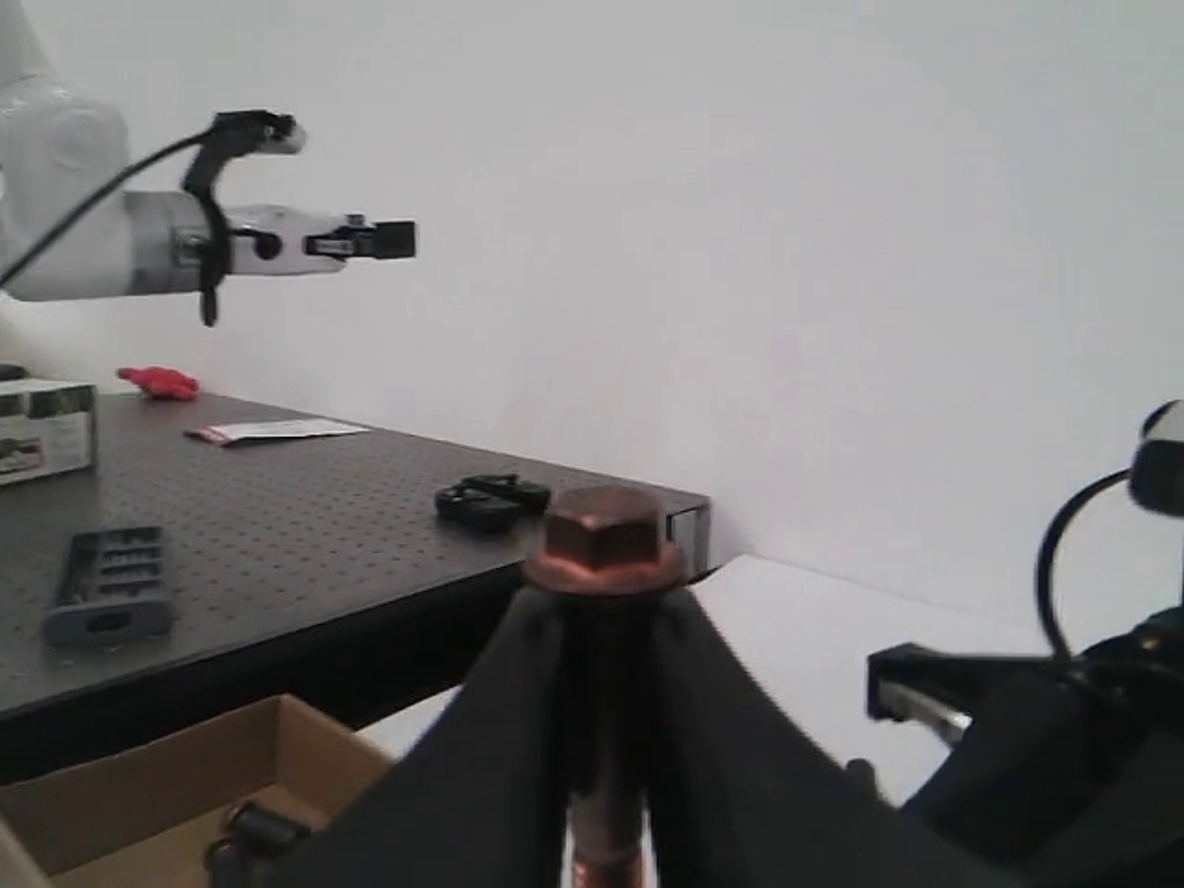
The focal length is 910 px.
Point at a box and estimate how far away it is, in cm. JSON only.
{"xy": [47, 417], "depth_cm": 98.6}
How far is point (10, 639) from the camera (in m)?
0.570
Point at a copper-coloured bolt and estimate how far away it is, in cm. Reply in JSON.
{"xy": [605, 546], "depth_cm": 10.2}
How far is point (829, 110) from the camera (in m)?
0.824
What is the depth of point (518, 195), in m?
1.089
